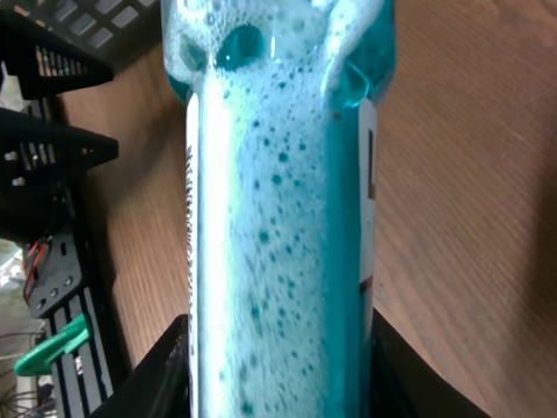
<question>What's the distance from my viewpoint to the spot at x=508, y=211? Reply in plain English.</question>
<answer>I'd estimate 22.4 centimetres.</answer>
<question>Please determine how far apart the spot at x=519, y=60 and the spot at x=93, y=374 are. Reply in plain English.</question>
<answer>It comes to 38.3 centimetres.</answer>
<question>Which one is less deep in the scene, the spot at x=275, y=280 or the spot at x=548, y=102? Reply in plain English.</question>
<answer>The spot at x=275, y=280, I think.</answer>
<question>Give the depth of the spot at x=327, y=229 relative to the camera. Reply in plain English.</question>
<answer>Roughly 6.4 centimetres from the viewpoint.</answer>
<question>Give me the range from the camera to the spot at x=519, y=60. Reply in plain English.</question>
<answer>That's 25.0 centimetres.</answer>
